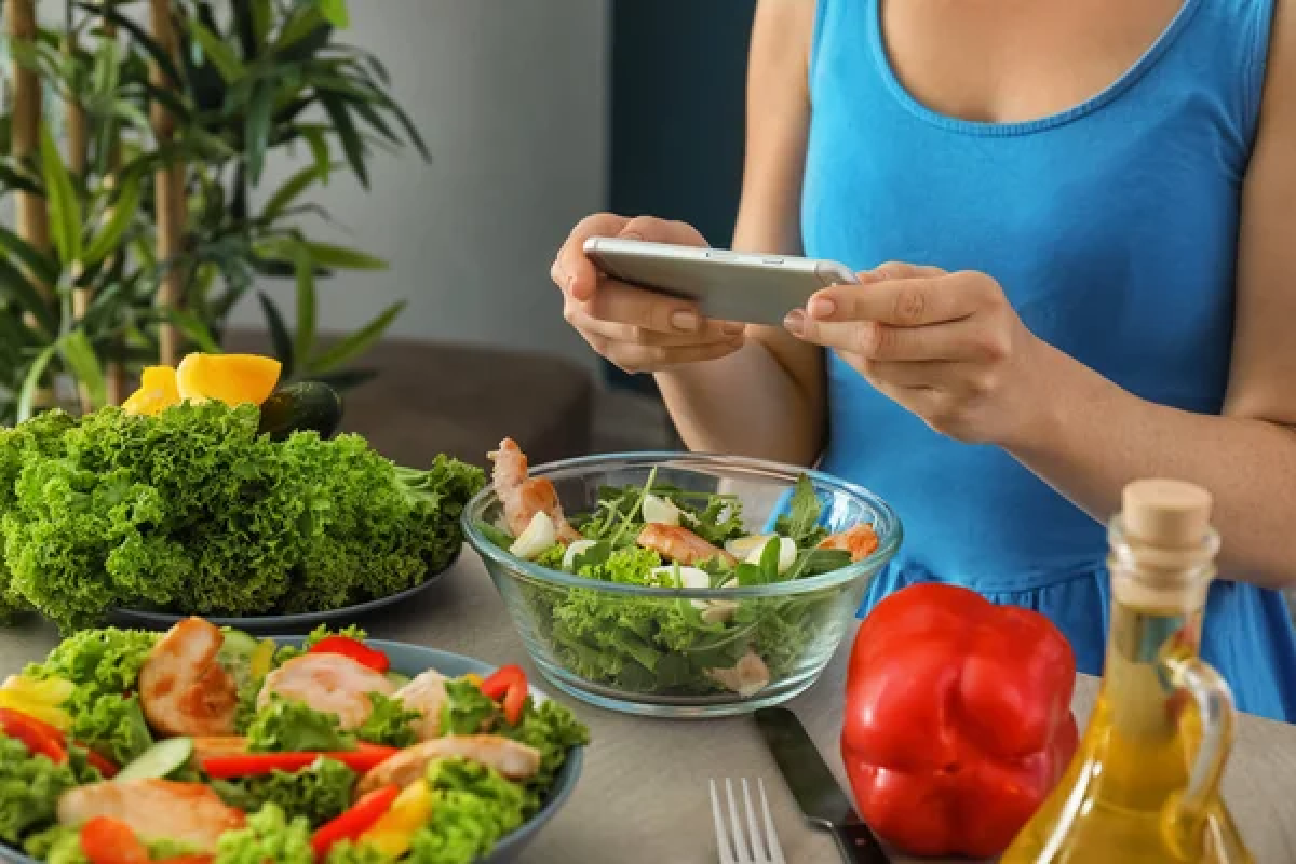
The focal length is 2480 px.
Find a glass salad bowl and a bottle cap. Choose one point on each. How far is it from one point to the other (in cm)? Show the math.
Glass salad bowl: at (675, 592), depth ≈ 118.0 cm
Bottle cap: at (1165, 513), depth ≈ 88.6 cm
Difference across the image ≈ 17.9 cm
Depth difference = 118.0 - 88.6 = 29.4 cm
Total distance = √(difference across the image² + depth difference²) = √(17.9² + 29.4²) = 34.4 cm
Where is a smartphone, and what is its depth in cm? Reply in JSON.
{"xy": [720, 277], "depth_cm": 127.4}
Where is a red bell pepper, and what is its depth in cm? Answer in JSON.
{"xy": [955, 720], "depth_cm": 110.5}
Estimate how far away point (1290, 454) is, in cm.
140.7
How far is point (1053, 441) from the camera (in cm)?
133.1
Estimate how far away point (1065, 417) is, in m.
1.324
